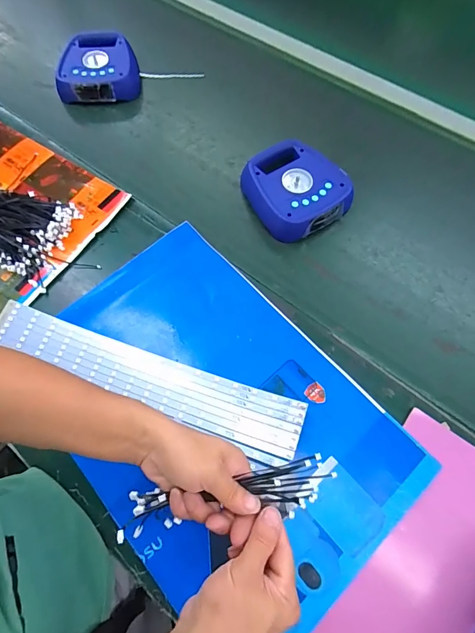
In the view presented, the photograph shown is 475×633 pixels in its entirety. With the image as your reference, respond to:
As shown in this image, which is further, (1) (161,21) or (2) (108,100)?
(1) (161,21)

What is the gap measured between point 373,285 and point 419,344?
0.11 metres

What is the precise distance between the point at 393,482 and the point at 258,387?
203 millimetres

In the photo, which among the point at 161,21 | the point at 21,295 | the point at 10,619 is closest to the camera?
the point at 10,619

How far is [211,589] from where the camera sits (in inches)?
10.75

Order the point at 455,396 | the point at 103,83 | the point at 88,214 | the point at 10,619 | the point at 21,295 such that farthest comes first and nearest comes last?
the point at 103,83, the point at 88,214, the point at 21,295, the point at 455,396, the point at 10,619

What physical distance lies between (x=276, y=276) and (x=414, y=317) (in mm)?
215

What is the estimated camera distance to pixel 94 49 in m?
0.69

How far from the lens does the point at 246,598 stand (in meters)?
0.26

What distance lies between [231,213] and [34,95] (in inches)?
18.87

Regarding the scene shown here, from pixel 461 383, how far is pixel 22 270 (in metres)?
0.67

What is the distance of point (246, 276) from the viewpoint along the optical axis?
0.56 m

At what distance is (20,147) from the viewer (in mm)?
644

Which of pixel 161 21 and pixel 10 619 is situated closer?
pixel 10 619

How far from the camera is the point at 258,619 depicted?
257 mm

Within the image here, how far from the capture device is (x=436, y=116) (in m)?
0.64

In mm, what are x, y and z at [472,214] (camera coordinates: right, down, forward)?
(414, -180, 625)

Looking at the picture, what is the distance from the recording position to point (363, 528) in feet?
1.39

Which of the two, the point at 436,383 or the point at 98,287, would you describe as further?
the point at 98,287

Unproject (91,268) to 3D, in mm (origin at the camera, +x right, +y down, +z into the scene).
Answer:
(-232, -76, 562)

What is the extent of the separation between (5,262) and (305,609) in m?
0.62

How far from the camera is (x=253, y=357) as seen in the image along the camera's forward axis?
51.2 cm

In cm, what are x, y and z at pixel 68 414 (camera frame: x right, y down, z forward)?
(-14.9, 8.7, 31.3)
